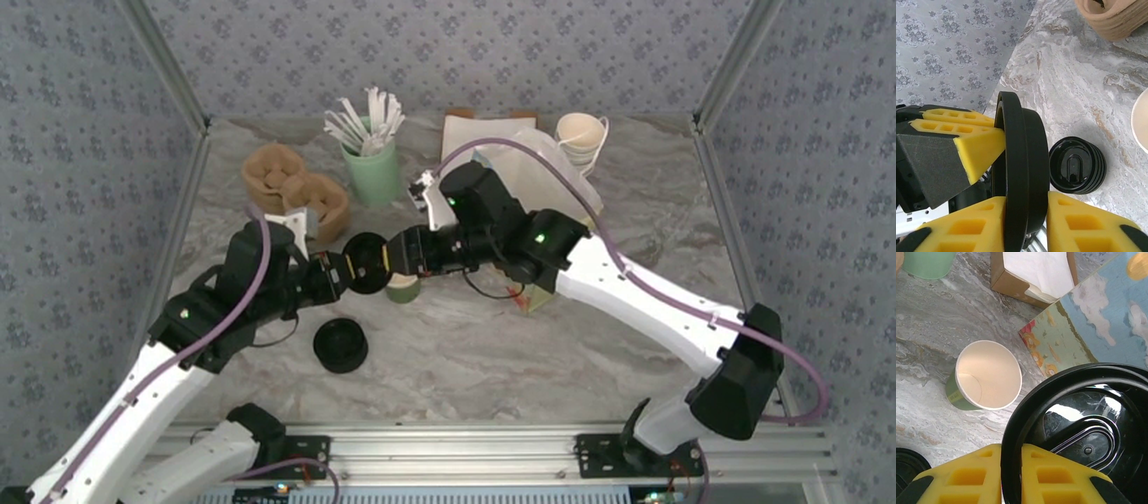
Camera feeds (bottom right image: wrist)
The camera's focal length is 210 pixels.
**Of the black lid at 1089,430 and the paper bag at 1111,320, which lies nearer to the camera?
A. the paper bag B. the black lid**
B

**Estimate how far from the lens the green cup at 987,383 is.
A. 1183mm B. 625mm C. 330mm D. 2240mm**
C

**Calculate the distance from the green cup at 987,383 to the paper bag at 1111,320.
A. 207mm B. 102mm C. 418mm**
A

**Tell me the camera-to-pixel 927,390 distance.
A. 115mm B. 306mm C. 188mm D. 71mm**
B

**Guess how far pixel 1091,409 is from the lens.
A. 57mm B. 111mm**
B

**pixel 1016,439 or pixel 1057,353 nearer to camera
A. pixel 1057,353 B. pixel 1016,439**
B

